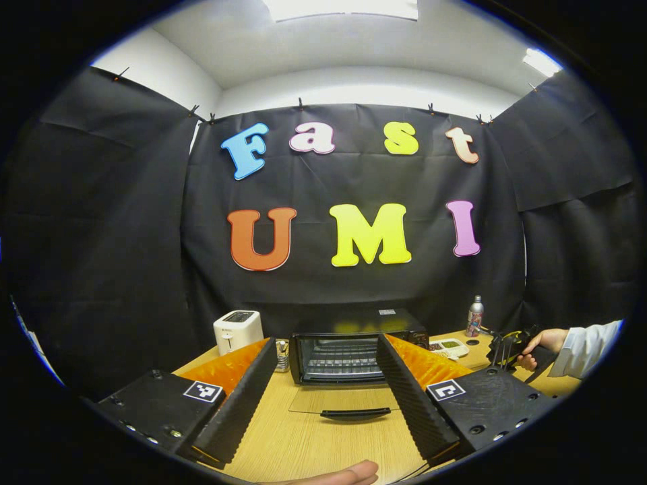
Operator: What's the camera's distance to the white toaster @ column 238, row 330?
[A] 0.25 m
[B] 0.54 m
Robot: B
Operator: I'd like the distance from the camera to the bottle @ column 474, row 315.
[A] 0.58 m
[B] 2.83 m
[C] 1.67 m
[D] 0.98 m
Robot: A
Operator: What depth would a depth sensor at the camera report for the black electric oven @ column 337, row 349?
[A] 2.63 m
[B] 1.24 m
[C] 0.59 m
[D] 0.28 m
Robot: C
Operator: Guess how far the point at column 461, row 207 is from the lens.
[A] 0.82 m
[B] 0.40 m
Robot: A
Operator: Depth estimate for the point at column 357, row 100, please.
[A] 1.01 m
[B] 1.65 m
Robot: A
